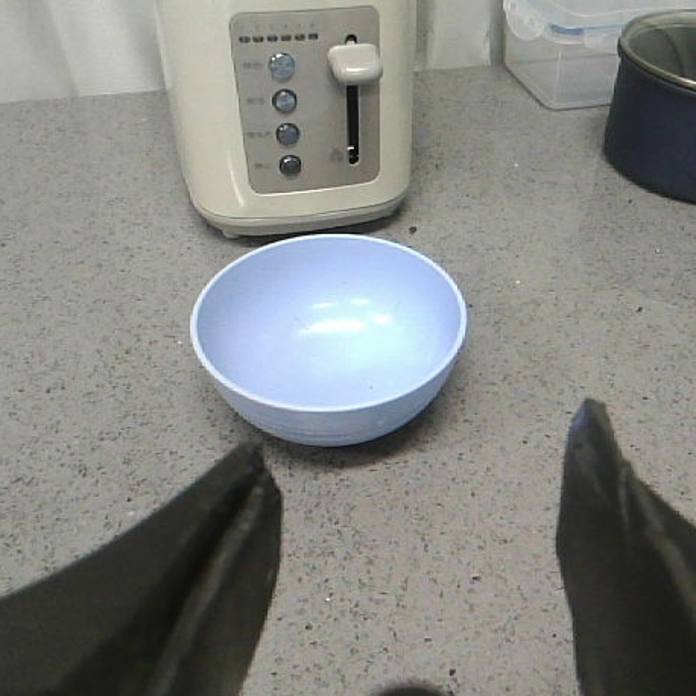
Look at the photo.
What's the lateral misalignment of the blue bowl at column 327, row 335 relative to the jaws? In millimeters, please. left by 55 millimeters
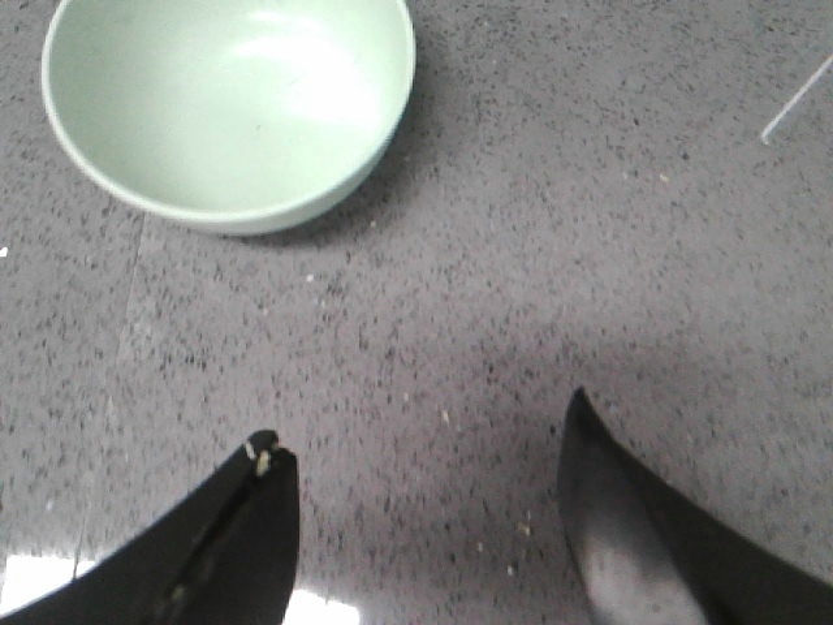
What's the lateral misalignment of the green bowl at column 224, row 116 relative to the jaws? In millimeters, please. left by 86 millimeters
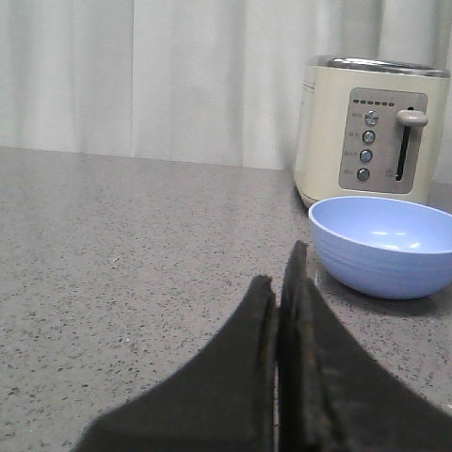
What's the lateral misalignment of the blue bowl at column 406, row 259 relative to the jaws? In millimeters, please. right by 85 millimeters
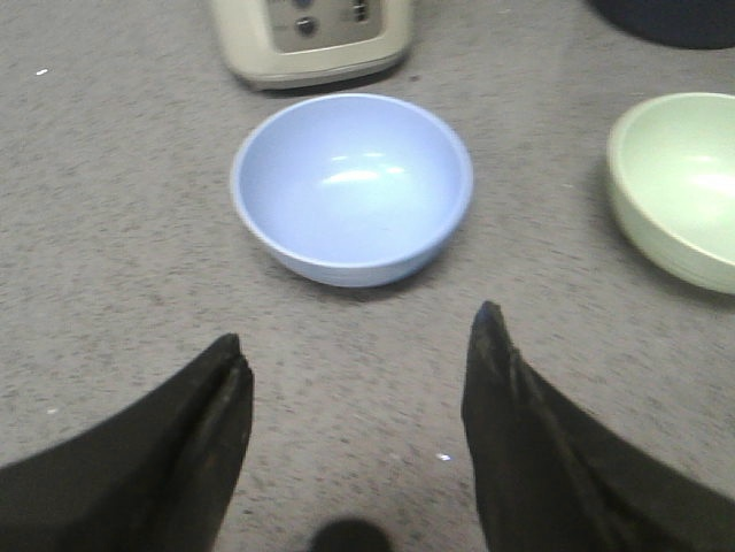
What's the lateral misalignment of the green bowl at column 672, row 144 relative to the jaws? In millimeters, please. right by 195 millimeters
